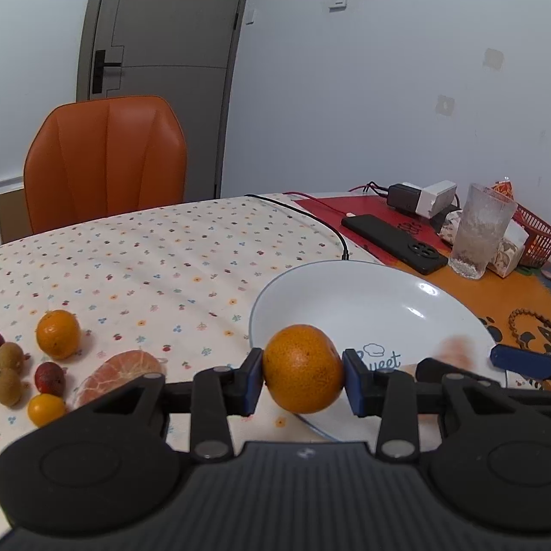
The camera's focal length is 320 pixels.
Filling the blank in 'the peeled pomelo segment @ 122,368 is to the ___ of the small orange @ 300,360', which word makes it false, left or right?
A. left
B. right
B.
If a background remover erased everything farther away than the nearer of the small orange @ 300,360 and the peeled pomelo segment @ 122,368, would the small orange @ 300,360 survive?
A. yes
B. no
A.
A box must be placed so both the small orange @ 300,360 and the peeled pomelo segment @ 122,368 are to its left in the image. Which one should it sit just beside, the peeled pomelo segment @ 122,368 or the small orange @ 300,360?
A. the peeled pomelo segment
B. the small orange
B.
